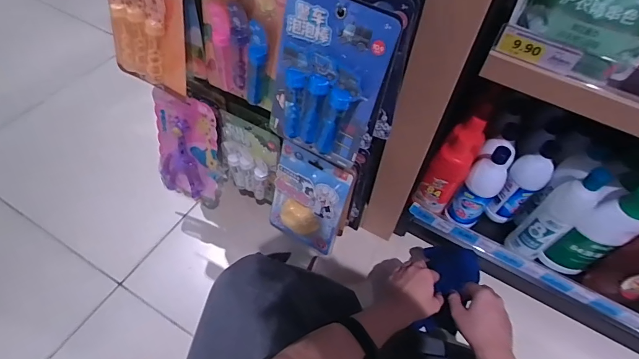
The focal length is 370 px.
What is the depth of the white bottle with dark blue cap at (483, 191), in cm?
70.8
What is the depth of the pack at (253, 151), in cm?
73.1
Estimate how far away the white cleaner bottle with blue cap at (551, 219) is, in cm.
66.5
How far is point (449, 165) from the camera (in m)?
0.68
